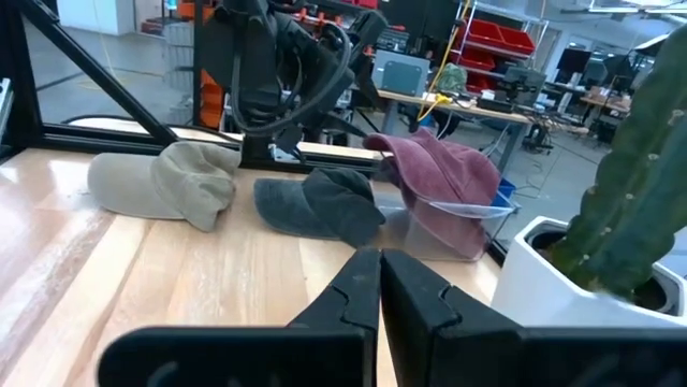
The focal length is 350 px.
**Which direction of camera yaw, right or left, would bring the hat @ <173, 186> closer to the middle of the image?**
Left

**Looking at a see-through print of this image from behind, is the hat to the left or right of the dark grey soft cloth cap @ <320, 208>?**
Right

